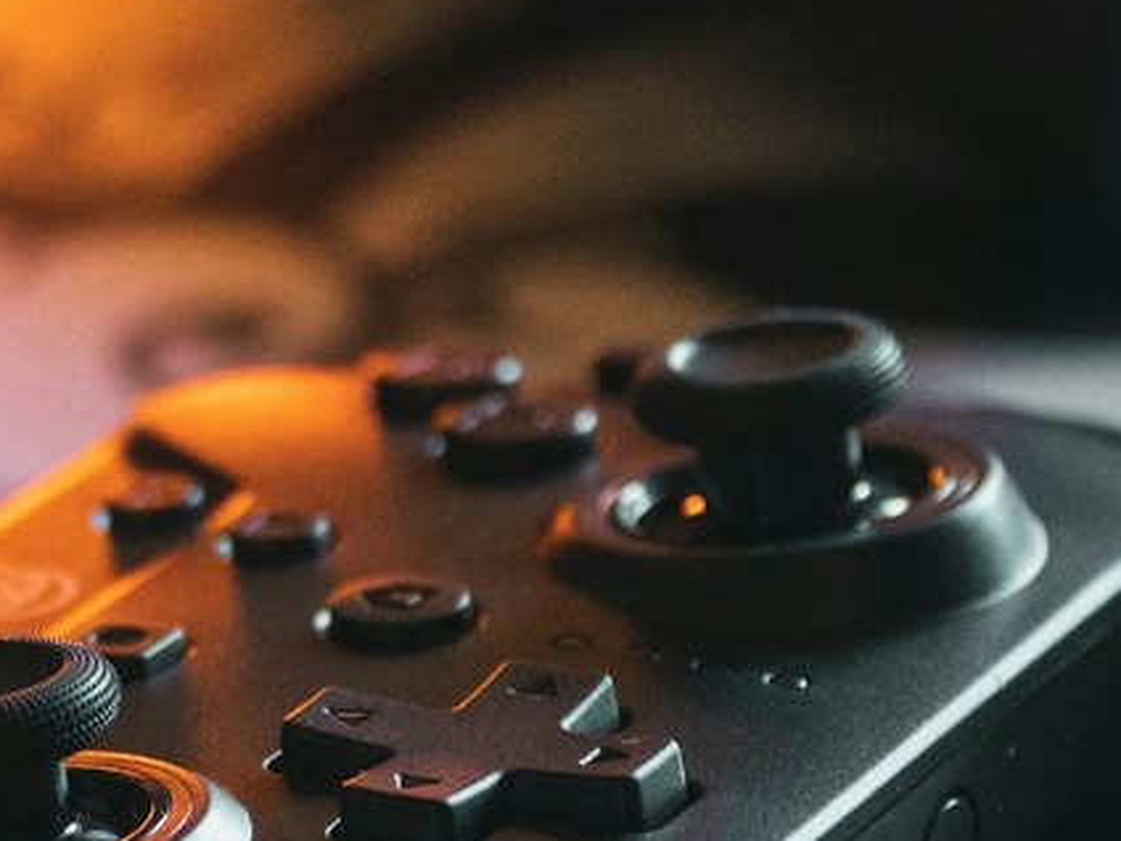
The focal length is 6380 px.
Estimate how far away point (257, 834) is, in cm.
39.6
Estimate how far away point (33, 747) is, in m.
0.388
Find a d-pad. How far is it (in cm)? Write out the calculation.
Location: (485, 760)
Edge pixels: (278, 760), (683, 762)
Size in pixels = sqrt((683 - 278)**2 + (762 - 760)**2) = 405 px
Real size ~ 2.5 cm
Distance = focal length * real size / size in pixels = 6380 * 2.5 / 405 = 39.4 cm
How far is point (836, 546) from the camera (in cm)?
42.1
